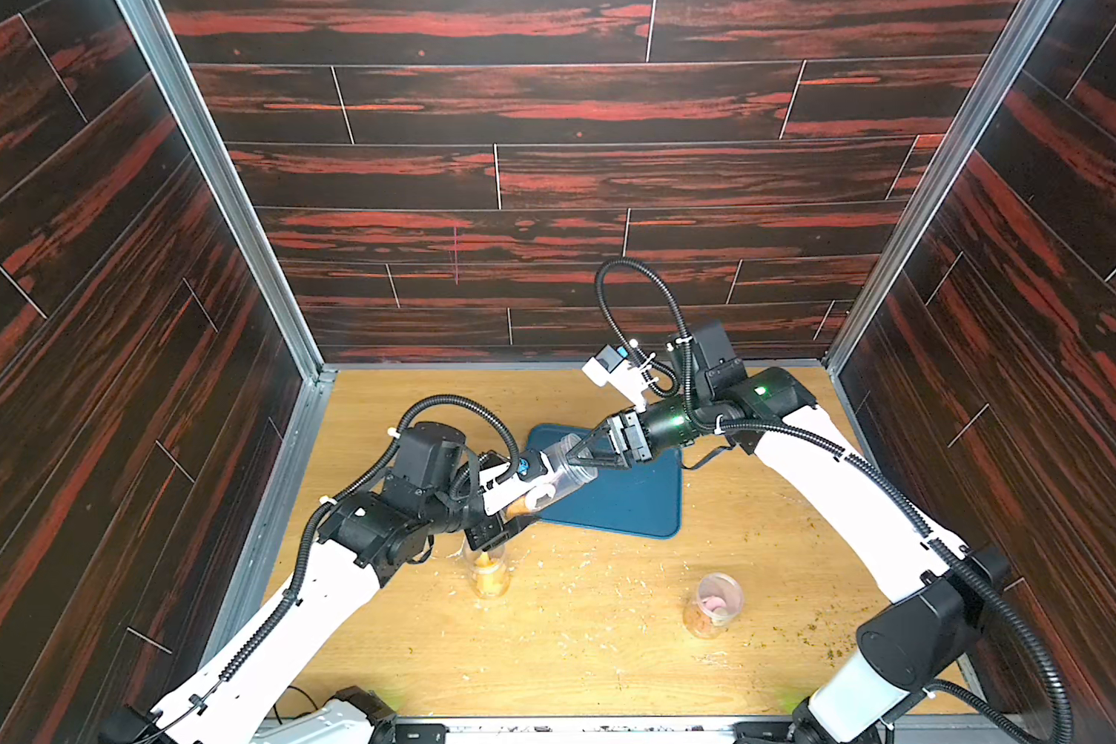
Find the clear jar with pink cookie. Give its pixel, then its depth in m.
(717, 605), 0.837 m
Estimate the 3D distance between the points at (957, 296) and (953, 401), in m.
0.170
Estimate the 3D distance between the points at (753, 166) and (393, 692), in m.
1.008
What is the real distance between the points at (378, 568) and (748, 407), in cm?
38.2
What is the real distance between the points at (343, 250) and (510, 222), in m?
0.319
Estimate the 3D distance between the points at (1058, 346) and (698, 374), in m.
0.505
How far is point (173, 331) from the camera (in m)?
0.800
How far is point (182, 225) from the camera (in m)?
0.832
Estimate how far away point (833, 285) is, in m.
1.095
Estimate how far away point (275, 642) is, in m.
0.437
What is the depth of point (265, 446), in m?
1.064
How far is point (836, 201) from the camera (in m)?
0.951
